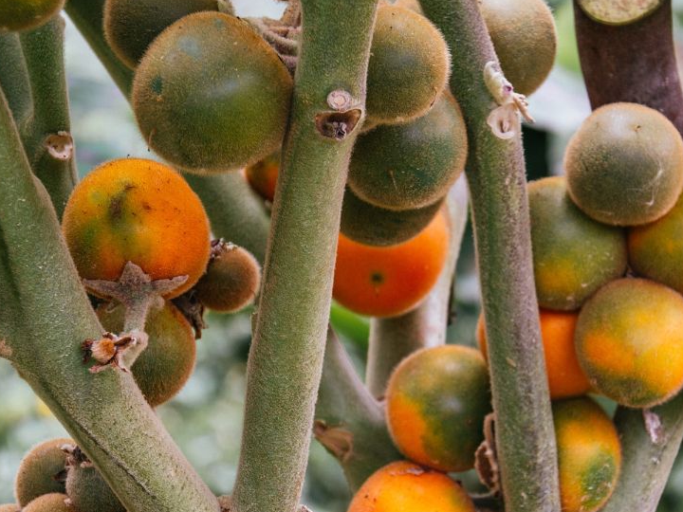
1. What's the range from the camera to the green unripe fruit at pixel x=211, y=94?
50.1 centimetres
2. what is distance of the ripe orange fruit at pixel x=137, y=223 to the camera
52.7 centimetres
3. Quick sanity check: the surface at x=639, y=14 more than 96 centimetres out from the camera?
no
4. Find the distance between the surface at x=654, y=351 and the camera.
60.6 centimetres
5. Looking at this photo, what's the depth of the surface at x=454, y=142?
55.1 centimetres
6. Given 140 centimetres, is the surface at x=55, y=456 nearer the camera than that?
yes
